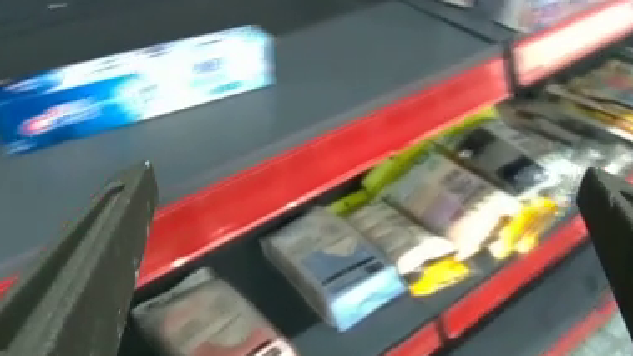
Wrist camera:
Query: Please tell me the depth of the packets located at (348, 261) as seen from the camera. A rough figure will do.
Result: approx. 81 cm
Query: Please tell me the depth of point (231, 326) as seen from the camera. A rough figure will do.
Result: approx. 74 cm
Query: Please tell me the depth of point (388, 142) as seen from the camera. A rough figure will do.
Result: approx. 46 cm
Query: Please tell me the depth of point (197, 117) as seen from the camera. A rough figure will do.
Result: approx. 43 cm
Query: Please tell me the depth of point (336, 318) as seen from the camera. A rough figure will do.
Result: approx. 76 cm
